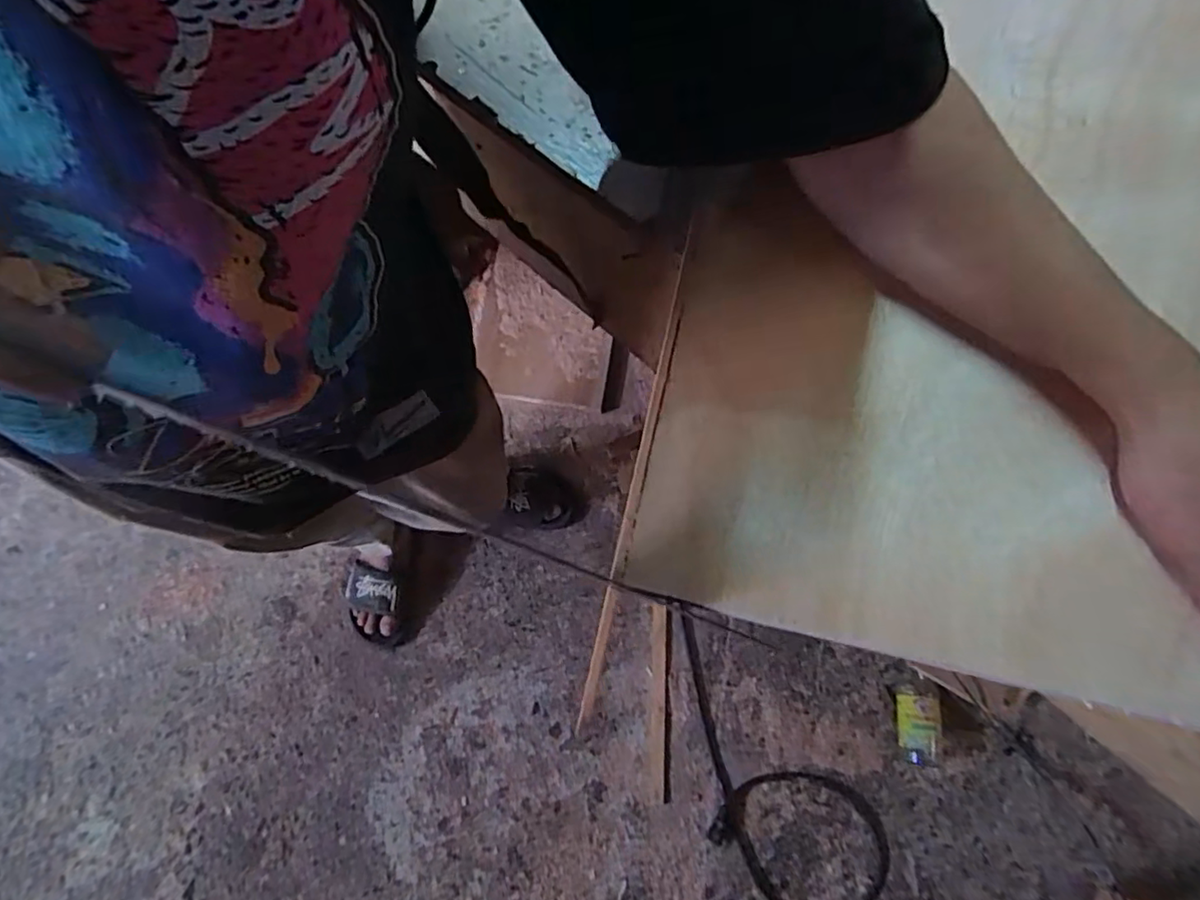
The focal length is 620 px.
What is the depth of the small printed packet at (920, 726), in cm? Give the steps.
Endpoints: (911, 686), (916, 765)
Actual size ~ 12.2 cm
Apparent size = sqrt((916 - 911)**2 + (765 - 686)**2) = 79 px
Distance from the camera = focal length * actual size / apparent size = 620 * 12.2 / 79 = 95.7 cm
